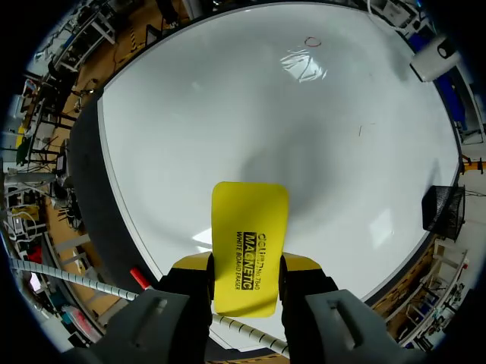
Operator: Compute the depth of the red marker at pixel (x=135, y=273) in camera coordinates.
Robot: I'd estimate 182 mm.
